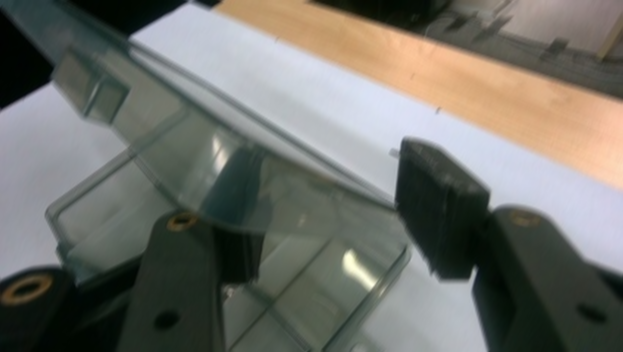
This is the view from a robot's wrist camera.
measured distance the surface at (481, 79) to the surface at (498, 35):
134.3 centimeters
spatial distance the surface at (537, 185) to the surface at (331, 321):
15.2 centimeters
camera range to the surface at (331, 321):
17.6 centimeters
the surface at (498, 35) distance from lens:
135.0 centimeters
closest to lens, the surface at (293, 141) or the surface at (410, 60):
the surface at (293, 141)
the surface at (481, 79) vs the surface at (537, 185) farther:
the surface at (481, 79)
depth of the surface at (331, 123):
26.5 centimeters
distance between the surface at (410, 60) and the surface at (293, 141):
15.9 centimeters
